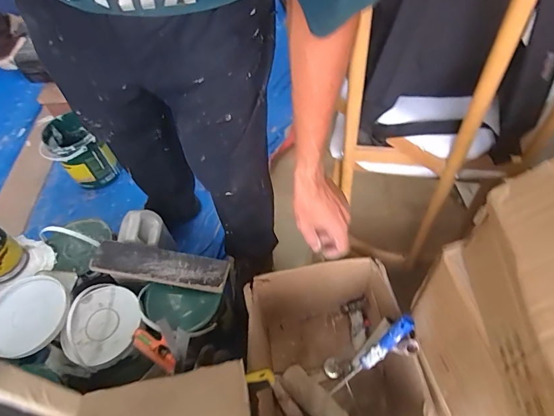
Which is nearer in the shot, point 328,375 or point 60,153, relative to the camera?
point 328,375

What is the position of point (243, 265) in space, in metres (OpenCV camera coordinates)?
(-0.085, 0.151, 0.985)

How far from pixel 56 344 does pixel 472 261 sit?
83.1 cm

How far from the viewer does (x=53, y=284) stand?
0.859m

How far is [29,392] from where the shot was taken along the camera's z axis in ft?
1.280

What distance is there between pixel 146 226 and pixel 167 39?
0.563 metres

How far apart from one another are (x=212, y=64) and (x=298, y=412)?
0.743 metres

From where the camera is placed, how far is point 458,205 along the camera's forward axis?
116.1 centimetres

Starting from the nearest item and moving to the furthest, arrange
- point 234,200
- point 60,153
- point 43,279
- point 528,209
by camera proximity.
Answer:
1. point 528,209
2. point 234,200
3. point 43,279
4. point 60,153

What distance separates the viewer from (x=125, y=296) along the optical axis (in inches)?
33.33

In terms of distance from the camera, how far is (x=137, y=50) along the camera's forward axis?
535 millimetres

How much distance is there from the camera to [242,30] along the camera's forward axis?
0.509 meters

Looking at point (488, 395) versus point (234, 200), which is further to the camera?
point (234, 200)

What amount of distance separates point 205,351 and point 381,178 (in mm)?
855

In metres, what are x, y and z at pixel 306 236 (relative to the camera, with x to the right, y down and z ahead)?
(0.047, 0.044, 0.580)

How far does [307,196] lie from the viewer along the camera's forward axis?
534 millimetres

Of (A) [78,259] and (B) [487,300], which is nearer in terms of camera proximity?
(B) [487,300]

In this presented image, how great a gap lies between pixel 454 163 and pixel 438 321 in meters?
0.258

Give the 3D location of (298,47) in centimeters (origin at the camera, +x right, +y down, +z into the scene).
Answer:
(2.4, -17.3, 42.0)

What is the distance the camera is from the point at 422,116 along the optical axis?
2.201 feet

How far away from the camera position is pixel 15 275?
92.7 centimetres

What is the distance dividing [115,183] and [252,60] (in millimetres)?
977

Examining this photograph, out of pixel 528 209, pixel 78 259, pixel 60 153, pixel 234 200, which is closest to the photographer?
pixel 528 209
